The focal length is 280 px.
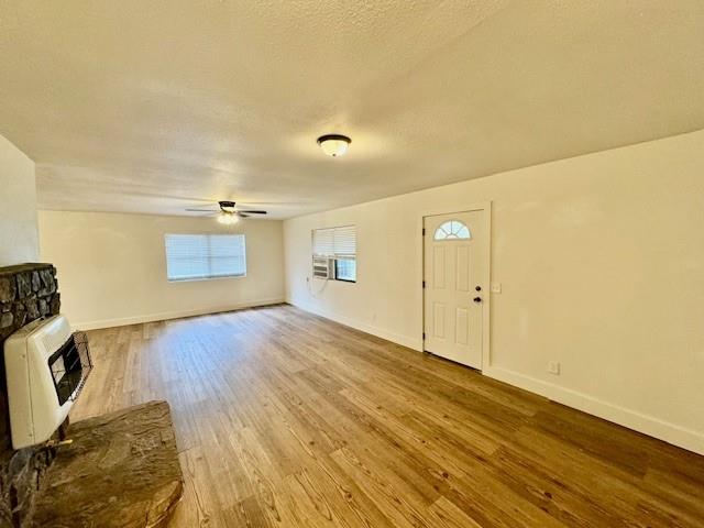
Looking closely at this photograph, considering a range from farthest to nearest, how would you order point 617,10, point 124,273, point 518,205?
point 124,273, point 518,205, point 617,10

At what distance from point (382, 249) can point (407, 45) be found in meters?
3.76

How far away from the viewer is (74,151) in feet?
7.55

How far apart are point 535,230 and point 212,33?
10.4 feet

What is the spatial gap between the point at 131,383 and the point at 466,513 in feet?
12.4

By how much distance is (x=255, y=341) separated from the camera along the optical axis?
487 cm

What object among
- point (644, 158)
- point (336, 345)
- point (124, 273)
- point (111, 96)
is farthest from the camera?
point (124, 273)

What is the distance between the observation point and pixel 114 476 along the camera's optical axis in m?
1.98

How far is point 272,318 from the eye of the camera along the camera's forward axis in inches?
252

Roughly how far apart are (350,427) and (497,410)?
1.43 metres

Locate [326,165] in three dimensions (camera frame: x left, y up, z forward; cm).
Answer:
(26, 98, 284)

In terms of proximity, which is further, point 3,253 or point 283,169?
point 283,169

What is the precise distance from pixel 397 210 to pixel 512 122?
105 inches

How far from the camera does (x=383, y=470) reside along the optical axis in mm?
2025

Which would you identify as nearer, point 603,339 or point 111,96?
point 111,96

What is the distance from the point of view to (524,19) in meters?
1.06

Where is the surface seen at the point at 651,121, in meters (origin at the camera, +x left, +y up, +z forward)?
(-2.03, 0.96, 1.93)

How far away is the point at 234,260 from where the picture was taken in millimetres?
7398

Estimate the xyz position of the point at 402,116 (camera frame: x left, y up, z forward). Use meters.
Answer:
(-0.32, 0.94, 1.80)

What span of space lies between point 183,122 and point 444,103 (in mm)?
1636

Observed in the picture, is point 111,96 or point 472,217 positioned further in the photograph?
point 472,217

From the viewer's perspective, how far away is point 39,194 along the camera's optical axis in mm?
3906

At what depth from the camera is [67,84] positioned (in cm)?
140
